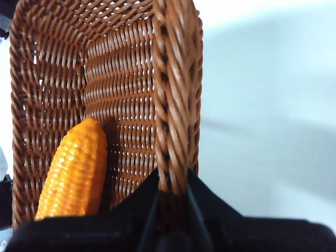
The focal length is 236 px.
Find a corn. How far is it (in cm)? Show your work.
Location: (74, 171)
Opposite edges: (50, 165), (104, 178)
Apparent size = √((104 - 50)² + (178 - 165)²) = 56 px
True size ≈ 4.2 cm
Depth = focal length × true size / apparent size = 236 × 4.2 / 56 = 17.7 cm
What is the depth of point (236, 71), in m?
0.319
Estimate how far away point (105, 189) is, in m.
0.211
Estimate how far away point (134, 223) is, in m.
0.068
